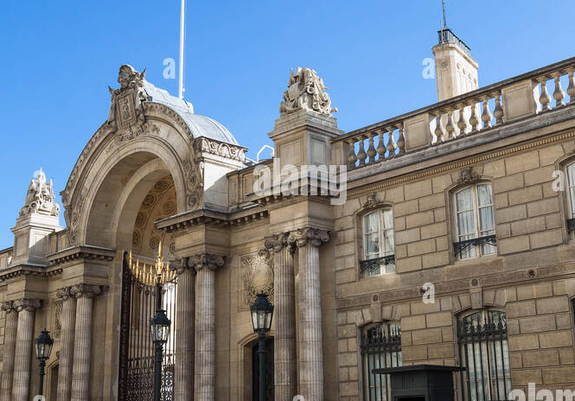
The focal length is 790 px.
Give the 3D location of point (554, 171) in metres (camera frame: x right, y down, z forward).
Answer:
(5.43, -0.59, 15.89)

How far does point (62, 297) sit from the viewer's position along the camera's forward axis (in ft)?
90.0

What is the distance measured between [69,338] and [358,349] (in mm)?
12409

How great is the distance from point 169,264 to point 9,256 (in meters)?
11.2

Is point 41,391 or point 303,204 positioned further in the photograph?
point 41,391

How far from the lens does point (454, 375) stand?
16.7 meters

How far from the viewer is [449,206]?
57.8 feet

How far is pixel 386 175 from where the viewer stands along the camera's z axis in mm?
18801

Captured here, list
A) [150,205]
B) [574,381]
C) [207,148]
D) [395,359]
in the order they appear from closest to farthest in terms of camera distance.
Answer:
[574,381] → [395,359] → [207,148] → [150,205]

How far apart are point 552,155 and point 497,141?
1248 millimetres

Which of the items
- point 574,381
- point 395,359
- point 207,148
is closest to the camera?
point 574,381

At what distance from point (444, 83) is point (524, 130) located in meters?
9.76

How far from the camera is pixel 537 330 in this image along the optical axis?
1550 centimetres

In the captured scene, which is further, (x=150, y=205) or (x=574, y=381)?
(x=150, y=205)

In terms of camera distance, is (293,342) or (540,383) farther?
(293,342)

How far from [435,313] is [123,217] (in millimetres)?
13589

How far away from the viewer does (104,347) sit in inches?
1046

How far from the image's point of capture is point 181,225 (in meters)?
22.6

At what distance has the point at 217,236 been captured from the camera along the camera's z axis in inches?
879

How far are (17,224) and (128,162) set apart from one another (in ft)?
23.0

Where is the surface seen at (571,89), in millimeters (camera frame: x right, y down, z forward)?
(5788, -2264, 16009)

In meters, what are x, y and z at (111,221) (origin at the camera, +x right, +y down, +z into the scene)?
(-6.13, 0.74, 27.42)

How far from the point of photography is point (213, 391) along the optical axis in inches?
834
